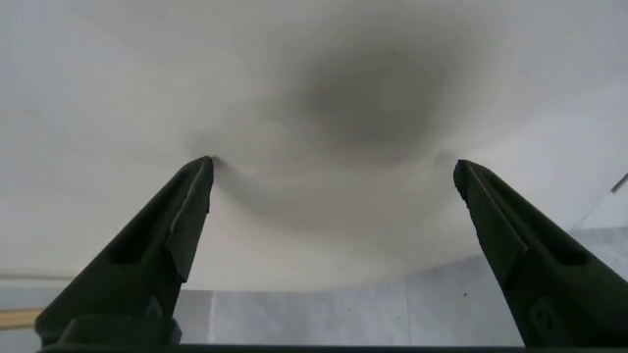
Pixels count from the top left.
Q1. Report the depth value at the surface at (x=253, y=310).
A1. 865 mm.

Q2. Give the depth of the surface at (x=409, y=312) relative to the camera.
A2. 661 mm.

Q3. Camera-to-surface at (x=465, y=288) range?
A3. 621 mm.

